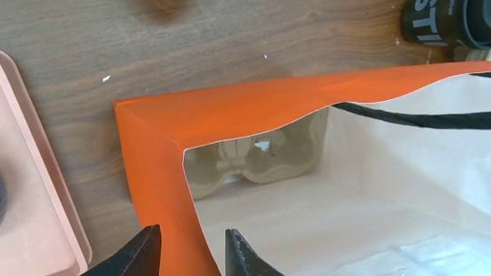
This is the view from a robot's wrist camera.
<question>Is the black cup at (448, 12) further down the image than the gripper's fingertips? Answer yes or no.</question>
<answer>No.</answer>
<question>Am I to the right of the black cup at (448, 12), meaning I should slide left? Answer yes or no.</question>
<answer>No.</answer>
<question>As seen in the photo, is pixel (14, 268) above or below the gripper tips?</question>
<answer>Pixel (14, 268) appears below the gripper tips in the photo.</answer>
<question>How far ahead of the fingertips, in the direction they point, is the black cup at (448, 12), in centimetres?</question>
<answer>Estimated 28.5 centimetres.</answer>
